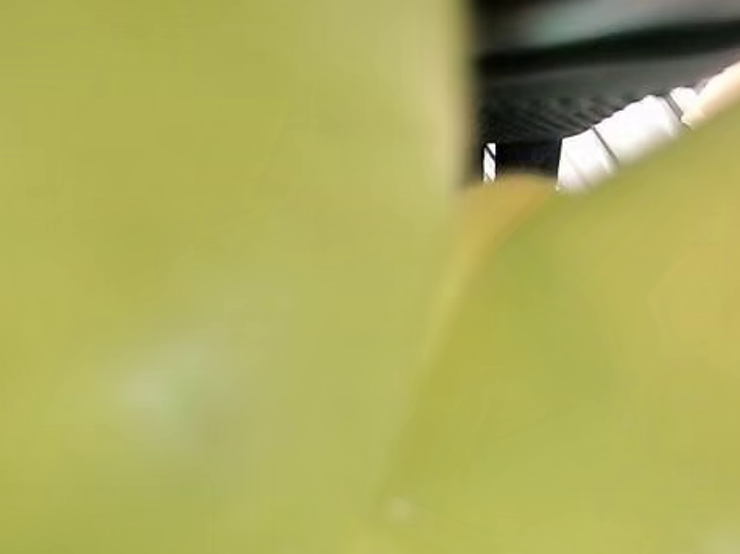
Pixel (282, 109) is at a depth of 6.8 centimeters.
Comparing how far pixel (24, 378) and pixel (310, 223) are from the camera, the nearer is pixel (24, 378).
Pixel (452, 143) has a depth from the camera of 8.5 centimeters.
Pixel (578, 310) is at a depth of 6.4 centimeters.
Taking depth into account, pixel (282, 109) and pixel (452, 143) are 3.2 centimeters apart.
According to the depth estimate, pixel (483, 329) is 7.5 centimeters from the camera.
